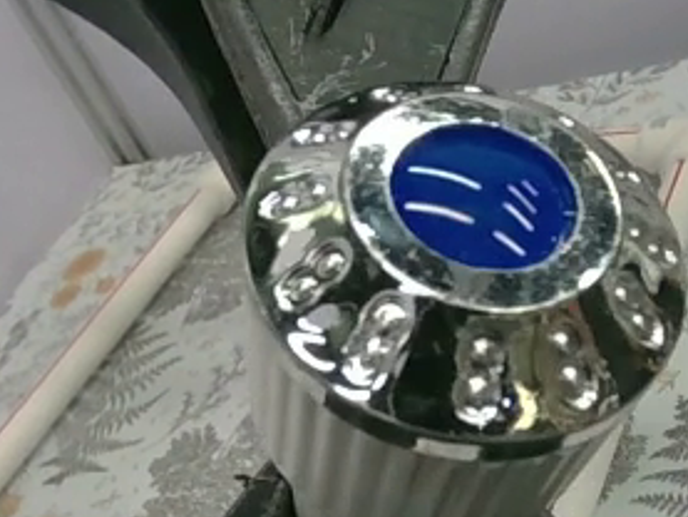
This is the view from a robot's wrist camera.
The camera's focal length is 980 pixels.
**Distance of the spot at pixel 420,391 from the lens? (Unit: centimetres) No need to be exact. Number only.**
8

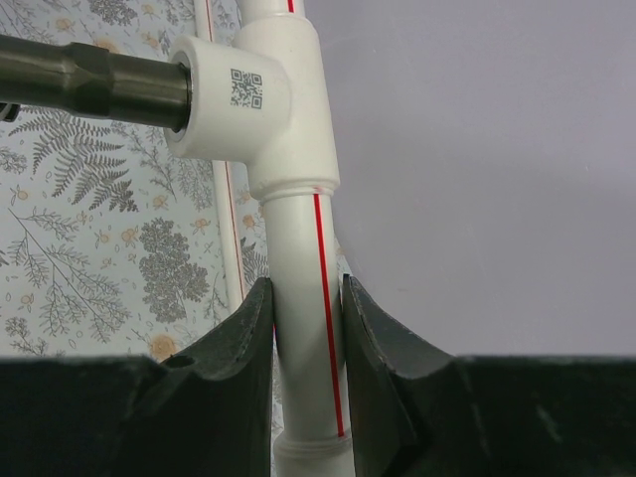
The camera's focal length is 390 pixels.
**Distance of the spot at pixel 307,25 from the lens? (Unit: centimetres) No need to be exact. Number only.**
14

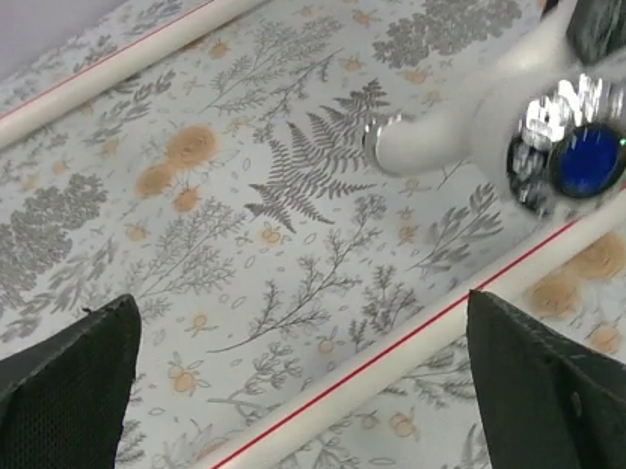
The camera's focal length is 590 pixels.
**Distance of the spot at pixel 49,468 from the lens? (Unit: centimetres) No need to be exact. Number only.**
10

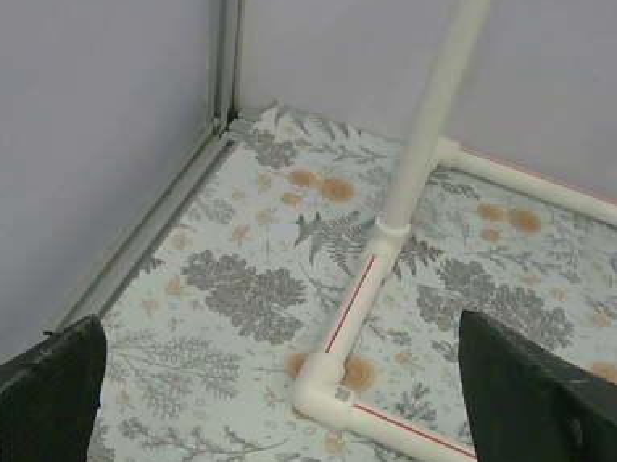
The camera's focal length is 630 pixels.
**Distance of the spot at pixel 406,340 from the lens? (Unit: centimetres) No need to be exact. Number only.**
57

